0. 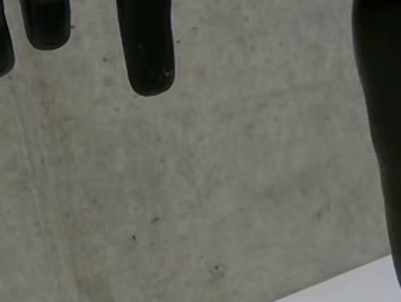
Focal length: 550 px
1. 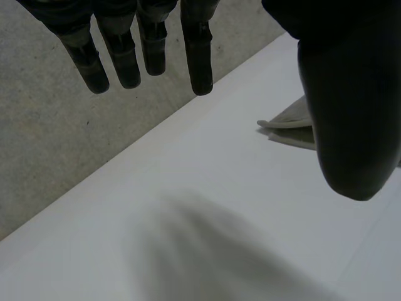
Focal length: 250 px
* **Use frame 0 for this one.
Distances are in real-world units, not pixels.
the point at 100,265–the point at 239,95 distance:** 12 in
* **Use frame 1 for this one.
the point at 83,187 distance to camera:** 21 in
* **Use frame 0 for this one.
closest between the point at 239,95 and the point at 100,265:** the point at 100,265
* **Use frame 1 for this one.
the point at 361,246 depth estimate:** 8 in
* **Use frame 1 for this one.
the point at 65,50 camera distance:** 20 in
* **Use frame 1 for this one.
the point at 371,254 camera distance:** 8 in
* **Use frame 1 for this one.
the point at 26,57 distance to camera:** 19 in
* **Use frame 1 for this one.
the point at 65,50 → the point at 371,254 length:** 24 in
